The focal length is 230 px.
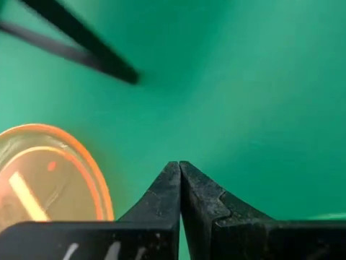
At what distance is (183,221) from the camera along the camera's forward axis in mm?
91

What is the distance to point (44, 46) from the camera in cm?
21.4

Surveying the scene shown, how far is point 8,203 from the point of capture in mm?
199

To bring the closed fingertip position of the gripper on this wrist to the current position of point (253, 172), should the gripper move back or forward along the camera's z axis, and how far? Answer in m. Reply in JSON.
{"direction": "forward", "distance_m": 0.041}

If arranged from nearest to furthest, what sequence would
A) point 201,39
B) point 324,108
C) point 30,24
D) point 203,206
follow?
point 203,206
point 324,108
point 201,39
point 30,24

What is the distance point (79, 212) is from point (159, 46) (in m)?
0.14

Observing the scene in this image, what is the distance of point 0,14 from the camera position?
23.9 cm

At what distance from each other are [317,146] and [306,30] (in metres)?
0.07

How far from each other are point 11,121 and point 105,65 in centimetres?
11.1

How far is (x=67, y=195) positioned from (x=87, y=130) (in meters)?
0.06

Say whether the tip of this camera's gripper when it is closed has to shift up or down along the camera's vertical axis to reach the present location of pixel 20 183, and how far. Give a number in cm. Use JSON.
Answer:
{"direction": "down", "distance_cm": 2.8}

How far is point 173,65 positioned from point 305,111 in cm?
9.3

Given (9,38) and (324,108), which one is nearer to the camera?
(324,108)

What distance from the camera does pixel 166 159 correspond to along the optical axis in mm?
168

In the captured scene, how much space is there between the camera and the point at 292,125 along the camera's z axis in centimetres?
14.8

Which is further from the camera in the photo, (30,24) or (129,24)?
(30,24)

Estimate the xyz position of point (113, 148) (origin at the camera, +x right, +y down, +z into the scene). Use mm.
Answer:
(-47, 15, 180)

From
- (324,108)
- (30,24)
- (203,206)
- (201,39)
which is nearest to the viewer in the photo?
(203,206)

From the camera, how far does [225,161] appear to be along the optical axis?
0.513ft

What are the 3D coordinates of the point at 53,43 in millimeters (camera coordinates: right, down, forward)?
(-112, -81, 211)

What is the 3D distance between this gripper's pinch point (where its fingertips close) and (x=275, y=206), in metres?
0.07

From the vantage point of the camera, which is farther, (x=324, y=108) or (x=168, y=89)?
(x=168, y=89)

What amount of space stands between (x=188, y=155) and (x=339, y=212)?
92 mm

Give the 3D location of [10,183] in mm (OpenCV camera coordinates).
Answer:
(-149, 49, 203)

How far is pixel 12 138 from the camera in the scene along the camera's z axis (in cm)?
21.0

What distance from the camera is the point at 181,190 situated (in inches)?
3.15

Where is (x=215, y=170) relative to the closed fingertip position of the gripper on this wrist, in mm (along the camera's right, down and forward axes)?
(25, 7, 48)
